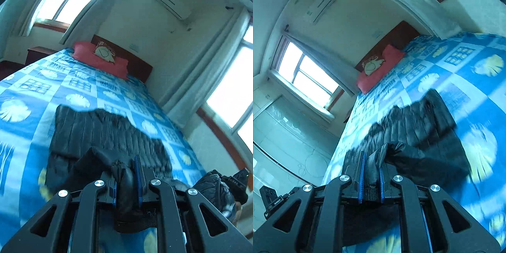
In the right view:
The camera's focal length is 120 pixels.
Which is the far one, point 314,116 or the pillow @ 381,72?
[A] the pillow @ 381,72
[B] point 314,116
[B]

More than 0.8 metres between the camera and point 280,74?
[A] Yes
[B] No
[A]

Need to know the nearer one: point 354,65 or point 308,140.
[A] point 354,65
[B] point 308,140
[A]

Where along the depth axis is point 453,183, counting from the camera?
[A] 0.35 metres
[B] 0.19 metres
[B]

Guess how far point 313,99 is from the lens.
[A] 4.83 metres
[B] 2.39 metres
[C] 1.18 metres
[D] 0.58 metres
[B]

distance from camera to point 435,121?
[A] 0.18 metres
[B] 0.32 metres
[B]

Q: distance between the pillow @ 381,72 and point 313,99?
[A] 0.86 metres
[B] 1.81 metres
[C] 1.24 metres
[B]

